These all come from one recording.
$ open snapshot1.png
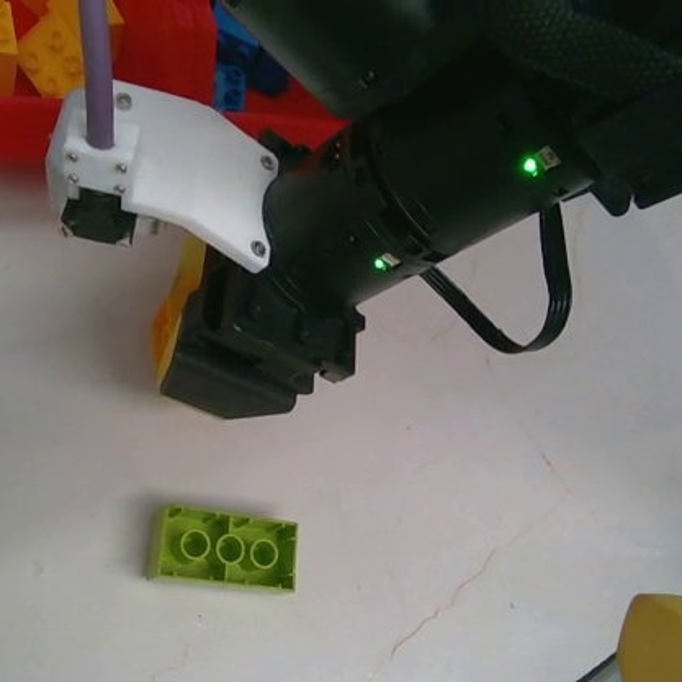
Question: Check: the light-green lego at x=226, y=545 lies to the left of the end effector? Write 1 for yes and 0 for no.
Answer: 1

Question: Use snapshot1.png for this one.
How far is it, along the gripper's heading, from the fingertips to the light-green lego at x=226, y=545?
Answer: 0.162 meters.

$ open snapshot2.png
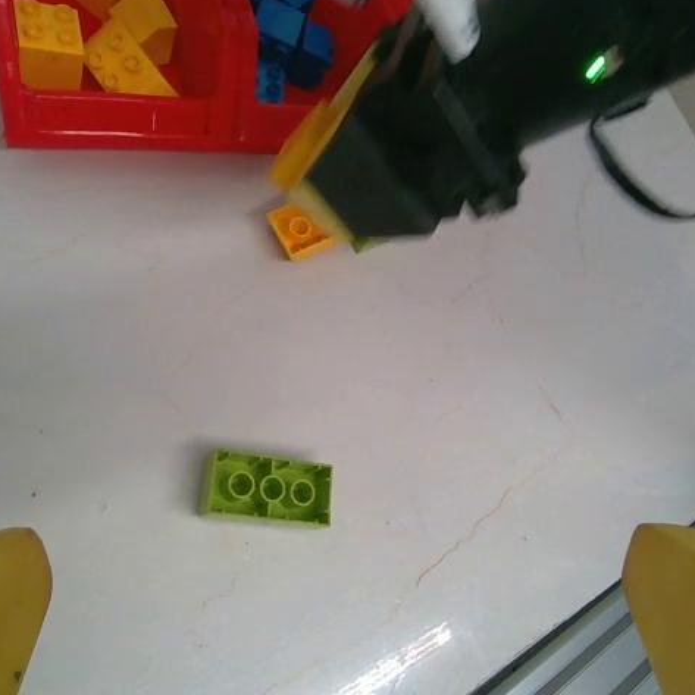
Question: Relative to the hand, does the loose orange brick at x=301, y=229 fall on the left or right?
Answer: Left.

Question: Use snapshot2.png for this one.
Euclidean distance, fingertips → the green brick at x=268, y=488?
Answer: 0.205 meters.

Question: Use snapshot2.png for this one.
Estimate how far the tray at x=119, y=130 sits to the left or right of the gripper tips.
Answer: Left by 0.113 meters.

